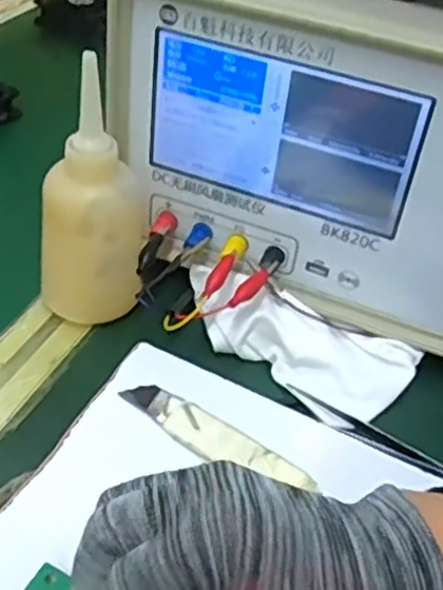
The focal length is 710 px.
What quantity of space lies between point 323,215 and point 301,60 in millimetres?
95

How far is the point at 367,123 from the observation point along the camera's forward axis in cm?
37.4

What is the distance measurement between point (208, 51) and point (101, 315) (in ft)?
0.56

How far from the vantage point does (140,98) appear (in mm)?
418

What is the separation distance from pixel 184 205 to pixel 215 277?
62 mm

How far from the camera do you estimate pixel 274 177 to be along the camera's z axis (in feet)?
1.36

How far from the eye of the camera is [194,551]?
255 millimetres

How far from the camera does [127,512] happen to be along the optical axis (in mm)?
278

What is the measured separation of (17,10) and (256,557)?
72.7 cm

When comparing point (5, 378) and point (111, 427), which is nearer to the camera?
point (111, 427)

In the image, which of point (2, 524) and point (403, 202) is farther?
point (403, 202)

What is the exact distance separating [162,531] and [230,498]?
28mm

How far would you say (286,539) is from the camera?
0.26 metres

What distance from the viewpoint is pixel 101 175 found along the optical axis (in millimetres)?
392

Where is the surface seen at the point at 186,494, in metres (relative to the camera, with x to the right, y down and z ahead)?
(-0.013, 0.075, 0.273)

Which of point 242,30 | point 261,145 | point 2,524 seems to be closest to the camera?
point 2,524

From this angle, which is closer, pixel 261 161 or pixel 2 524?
pixel 2 524

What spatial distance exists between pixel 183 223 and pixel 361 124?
142 millimetres

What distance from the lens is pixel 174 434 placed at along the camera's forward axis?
0.37 metres

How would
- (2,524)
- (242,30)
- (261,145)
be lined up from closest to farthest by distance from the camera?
(2,524), (242,30), (261,145)

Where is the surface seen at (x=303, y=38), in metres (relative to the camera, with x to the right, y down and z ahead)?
(0.042, -0.133, 0.357)

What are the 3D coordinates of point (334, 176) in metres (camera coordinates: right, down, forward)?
(0.065, -0.068, 0.401)

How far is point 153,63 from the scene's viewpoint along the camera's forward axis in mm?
401
